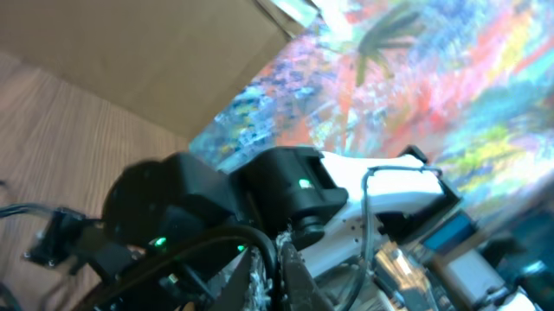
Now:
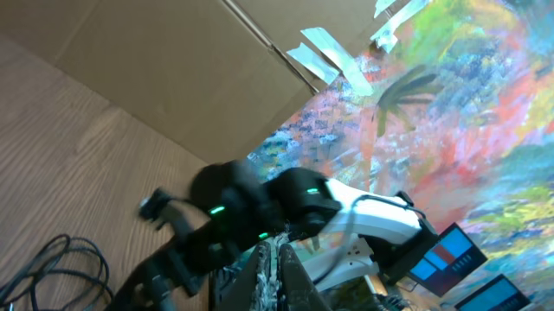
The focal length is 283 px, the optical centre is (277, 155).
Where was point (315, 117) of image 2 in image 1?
[289, 67]
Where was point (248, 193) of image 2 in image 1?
moved
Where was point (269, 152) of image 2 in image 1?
[239, 112]
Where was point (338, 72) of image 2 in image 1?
[315, 11]
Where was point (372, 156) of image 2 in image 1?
[350, 109]
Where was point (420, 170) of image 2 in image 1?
[396, 120]
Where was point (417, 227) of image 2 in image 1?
[438, 192]
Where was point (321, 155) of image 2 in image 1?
[297, 110]
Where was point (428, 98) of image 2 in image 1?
[409, 41]
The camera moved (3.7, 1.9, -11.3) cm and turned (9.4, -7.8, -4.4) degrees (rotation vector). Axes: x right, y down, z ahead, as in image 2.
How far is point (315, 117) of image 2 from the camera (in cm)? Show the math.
In image 1: (289, 67)
Lens distortion: small
Without the rotation = (289, 67) rotated by (-9.4, 7.8, 4.4) degrees = (332, 117)
Disparity in x = 332 - 315 = 17 px
Pixels from centre = 332 - 277 = 55 px
Depth = (focal length · move right - pixels from centre · move ahead) / disparity = (283 · 3.7 - 55 · (-11.3)) / 17 = (1047.1 - (-621.5)) / 17 = 1668.6 / 17 = 98.2 cm
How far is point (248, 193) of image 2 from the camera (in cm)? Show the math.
In image 1: it moved, so can't triangulate
Estimated depth ≈ 31.1 cm
